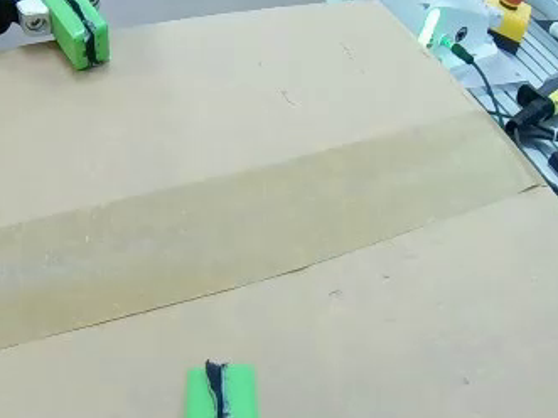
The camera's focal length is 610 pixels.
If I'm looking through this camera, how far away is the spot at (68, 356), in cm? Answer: It's about 16 centimeters away.
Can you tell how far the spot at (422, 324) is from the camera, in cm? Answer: 18 centimeters or so.
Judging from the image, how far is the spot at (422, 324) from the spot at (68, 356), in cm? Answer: About 11 centimeters, straight-line.
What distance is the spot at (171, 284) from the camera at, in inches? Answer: Close to 7 inches.
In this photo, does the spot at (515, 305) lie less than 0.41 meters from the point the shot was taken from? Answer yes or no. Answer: yes
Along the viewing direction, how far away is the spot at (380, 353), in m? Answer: 0.17 meters from the camera.
